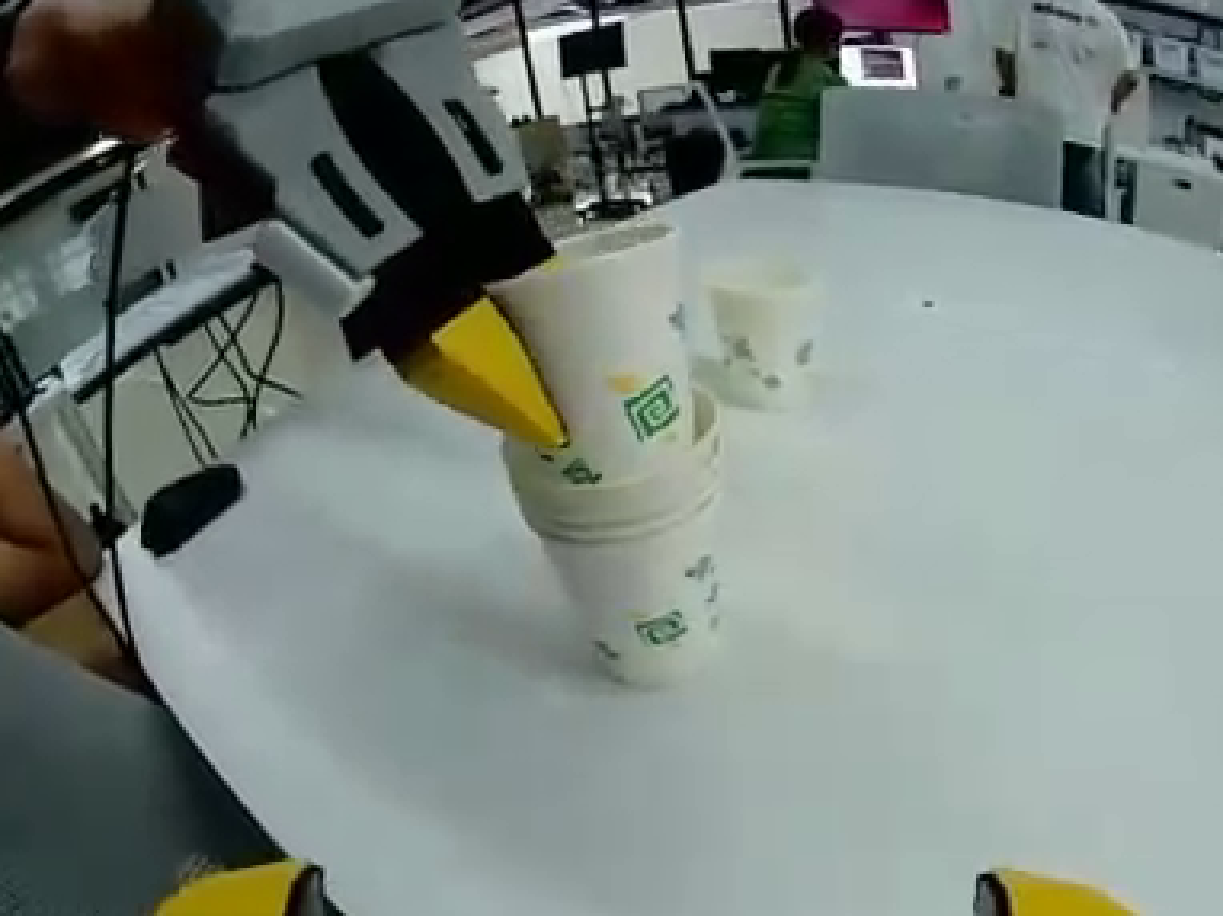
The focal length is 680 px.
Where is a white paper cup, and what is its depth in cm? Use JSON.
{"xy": [763, 305], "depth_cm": 37.1}
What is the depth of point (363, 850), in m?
0.227
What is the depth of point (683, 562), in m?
0.229
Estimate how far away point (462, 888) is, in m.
0.213
